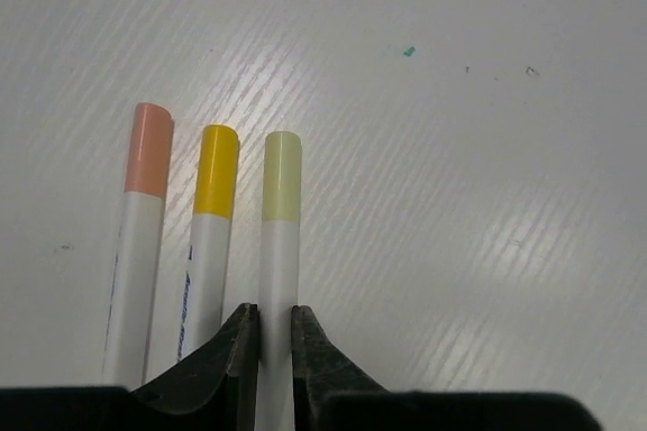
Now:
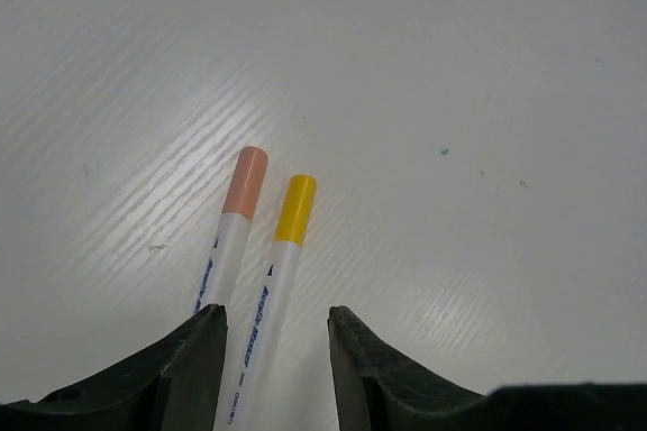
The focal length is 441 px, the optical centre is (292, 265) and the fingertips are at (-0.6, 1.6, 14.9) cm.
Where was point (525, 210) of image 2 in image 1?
[536, 107]
